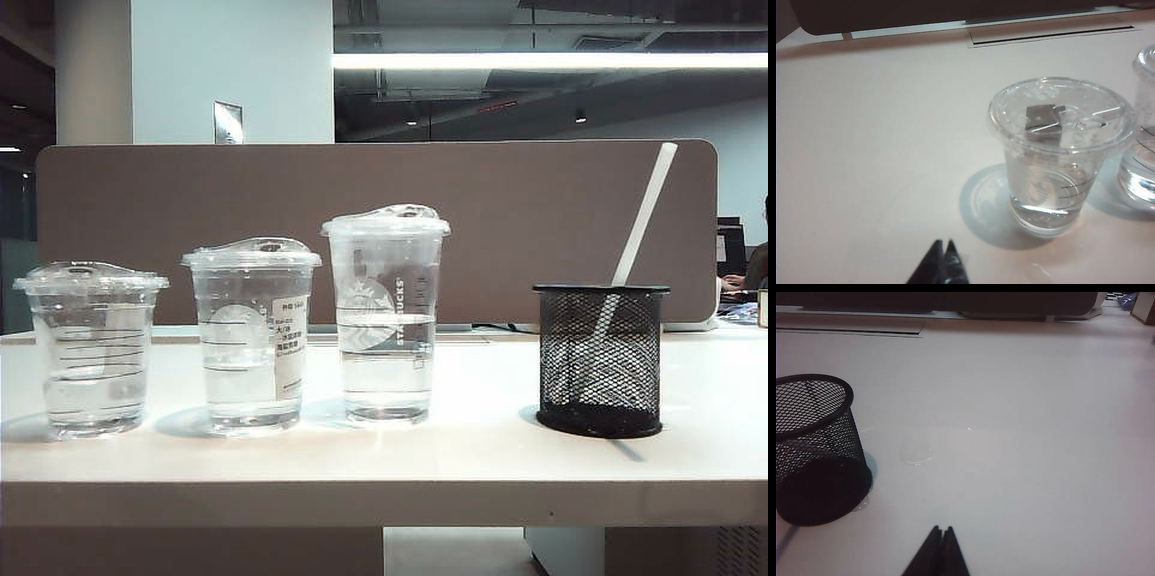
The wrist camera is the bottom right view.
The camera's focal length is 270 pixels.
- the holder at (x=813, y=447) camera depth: 8 inches
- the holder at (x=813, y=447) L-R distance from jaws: left 4 inches
